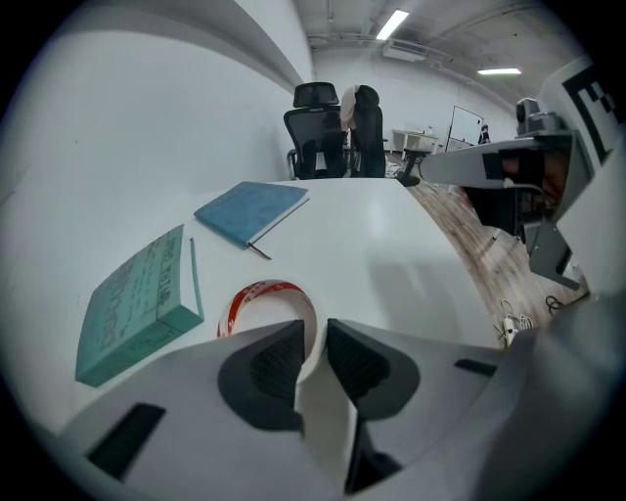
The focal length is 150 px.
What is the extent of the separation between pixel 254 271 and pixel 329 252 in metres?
0.087

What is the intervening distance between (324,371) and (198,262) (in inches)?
8.00

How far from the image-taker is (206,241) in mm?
208

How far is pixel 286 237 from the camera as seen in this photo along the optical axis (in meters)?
0.195

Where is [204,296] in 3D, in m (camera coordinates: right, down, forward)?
(-0.120, 0.052, 0.139)

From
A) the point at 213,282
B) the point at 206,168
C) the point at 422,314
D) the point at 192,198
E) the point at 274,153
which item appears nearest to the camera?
the point at 422,314

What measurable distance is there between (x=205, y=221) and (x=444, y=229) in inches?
77.58

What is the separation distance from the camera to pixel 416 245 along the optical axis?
0.163m

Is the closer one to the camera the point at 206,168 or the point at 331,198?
the point at 331,198

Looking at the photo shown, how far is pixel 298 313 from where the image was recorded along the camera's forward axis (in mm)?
120

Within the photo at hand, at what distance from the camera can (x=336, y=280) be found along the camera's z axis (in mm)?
142

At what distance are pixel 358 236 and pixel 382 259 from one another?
0.045 meters

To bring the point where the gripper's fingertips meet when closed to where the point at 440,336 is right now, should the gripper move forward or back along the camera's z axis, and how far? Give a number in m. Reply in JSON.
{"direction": "back", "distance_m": 0.019}

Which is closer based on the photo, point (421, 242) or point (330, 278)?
point (330, 278)

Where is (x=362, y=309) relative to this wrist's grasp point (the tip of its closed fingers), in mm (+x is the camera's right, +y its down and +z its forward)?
(34, -2, 9)

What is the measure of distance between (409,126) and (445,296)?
5267 mm

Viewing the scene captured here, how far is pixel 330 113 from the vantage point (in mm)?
866

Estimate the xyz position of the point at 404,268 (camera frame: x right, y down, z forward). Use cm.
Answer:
(9.7, 1.9, 14.2)

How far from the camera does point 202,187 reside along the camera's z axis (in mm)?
428

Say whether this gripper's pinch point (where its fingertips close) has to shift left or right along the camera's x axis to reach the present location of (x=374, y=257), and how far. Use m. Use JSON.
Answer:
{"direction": "right", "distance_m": 0.060}

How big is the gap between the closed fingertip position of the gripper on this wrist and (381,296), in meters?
0.058

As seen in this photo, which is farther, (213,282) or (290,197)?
(290,197)

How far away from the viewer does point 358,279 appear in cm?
14.1

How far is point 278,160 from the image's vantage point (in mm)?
1140

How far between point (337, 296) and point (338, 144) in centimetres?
140.6

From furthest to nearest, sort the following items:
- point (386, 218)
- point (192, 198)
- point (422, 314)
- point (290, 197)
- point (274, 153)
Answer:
1. point (274, 153)
2. point (192, 198)
3. point (290, 197)
4. point (386, 218)
5. point (422, 314)

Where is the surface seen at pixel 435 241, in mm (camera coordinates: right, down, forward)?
(163, -12, 164)
